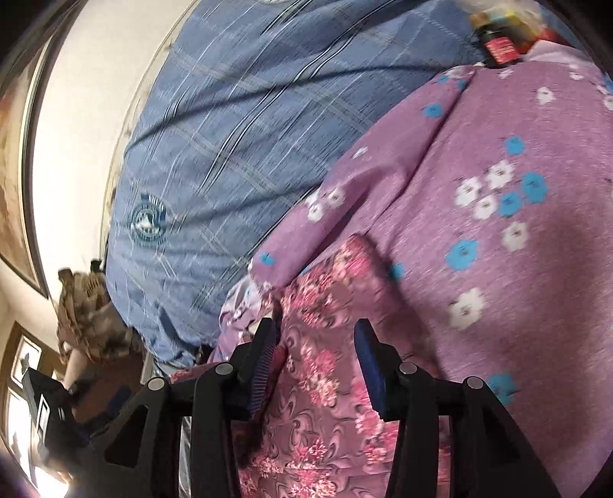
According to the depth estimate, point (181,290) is forty-seven centimetres from the camera.
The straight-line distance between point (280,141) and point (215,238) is twenty centimetres.
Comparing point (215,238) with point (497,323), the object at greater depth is point (215,238).
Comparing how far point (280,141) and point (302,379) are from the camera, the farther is point (280,141).
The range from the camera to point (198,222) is thirty-eight centimetres.
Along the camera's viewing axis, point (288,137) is twenty-nine centimetres out.
